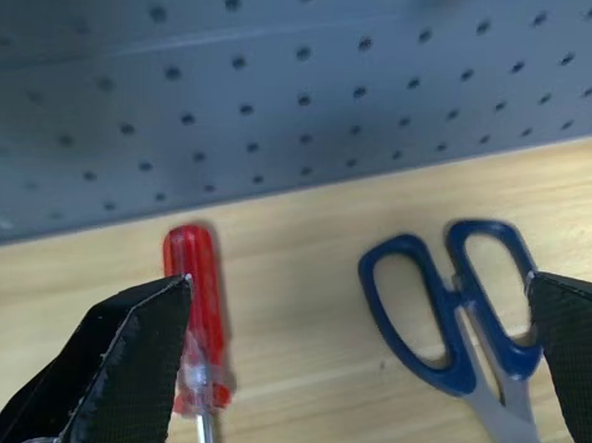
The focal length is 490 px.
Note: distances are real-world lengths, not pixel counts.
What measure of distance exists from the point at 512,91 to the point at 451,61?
44 mm

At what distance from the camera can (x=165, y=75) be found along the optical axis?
0.629ft

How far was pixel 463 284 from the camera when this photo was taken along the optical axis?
0.227 meters

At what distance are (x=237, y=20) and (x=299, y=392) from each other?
149 millimetres

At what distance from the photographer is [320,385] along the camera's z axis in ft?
0.682

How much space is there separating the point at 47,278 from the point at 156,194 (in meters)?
0.065

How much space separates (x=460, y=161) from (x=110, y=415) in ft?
0.802

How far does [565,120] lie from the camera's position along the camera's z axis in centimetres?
25.8

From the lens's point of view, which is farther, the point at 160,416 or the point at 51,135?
the point at 51,135

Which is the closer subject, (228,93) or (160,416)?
(160,416)

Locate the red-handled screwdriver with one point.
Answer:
(193, 321)

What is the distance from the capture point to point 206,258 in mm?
233

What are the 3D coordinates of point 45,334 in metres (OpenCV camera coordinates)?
(-0.114, 0.052, 0.223)

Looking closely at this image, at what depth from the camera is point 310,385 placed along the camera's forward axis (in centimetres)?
20.8

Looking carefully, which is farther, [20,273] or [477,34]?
[20,273]

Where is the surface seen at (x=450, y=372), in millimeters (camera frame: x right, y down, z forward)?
(66, 65, 204)

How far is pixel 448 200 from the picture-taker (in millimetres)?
257

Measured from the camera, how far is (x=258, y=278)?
9.31 inches
